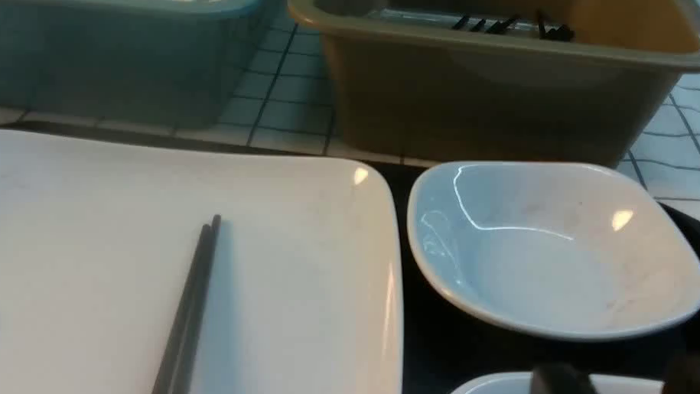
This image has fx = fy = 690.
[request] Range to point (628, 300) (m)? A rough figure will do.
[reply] 0.33m
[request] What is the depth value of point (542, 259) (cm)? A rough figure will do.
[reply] 36cm
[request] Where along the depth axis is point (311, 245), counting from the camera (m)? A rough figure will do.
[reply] 0.35m
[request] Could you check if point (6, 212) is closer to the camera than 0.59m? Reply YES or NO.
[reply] YES
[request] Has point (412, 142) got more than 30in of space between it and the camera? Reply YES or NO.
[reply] NO
